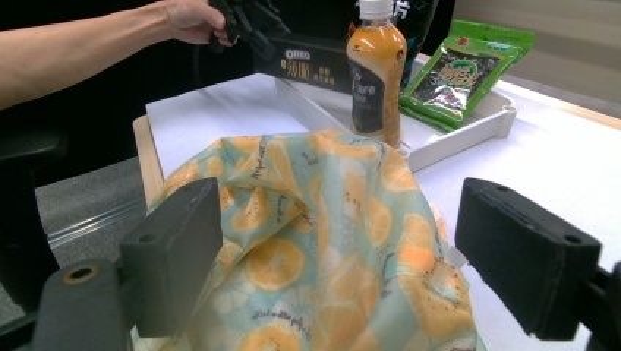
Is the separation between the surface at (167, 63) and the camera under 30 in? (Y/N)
N.

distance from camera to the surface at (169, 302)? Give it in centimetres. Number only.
6.7

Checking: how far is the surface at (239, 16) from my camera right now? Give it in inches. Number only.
17.2

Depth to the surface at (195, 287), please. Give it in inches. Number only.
3.2

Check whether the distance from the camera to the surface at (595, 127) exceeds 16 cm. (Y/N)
Y.

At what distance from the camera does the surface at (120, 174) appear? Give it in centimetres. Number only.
159.0

